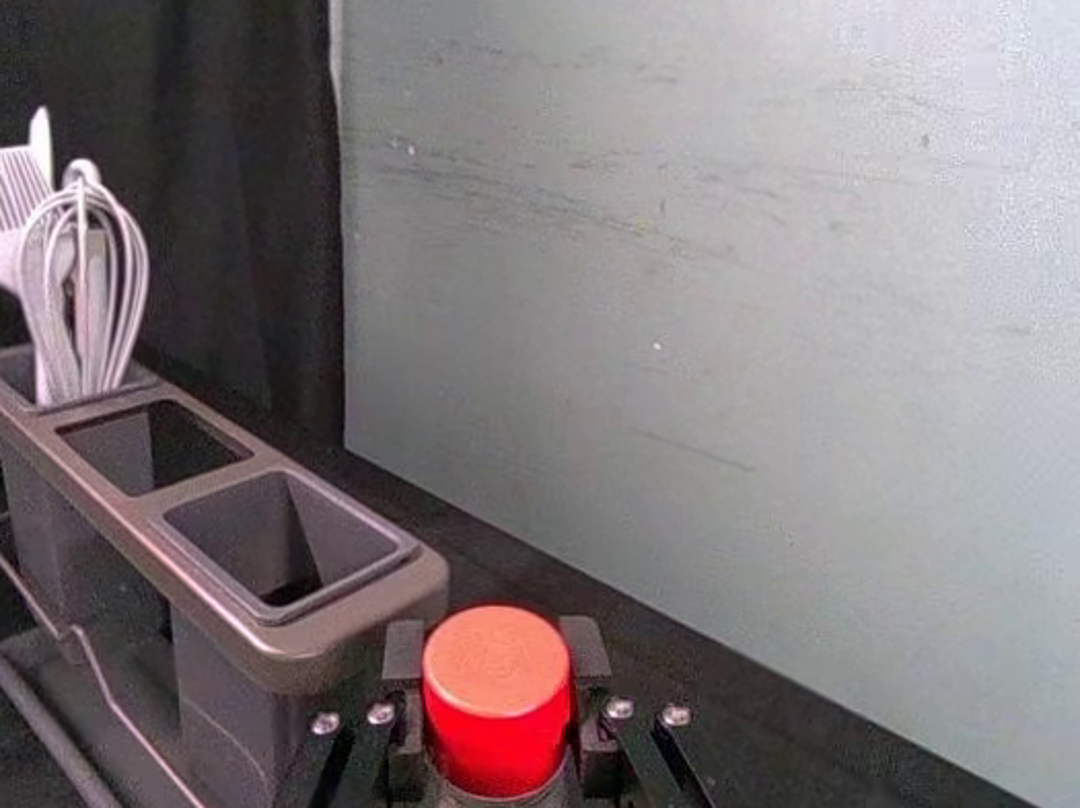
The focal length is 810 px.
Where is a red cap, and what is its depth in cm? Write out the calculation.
Pixel: (482, 755)
Edge pixels: (492, 606), (502, 795)
Apparent size = √((502 - 492)² + (795 - 606)²) = 189 px
Actual size ≈ 2.8 cm
Depth = focal length · actual size / apparent size = 810 · 2.8 / 189 = 12.0 cm
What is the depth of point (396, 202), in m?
0.938
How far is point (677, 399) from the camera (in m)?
0.756
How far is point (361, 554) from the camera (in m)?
0.241
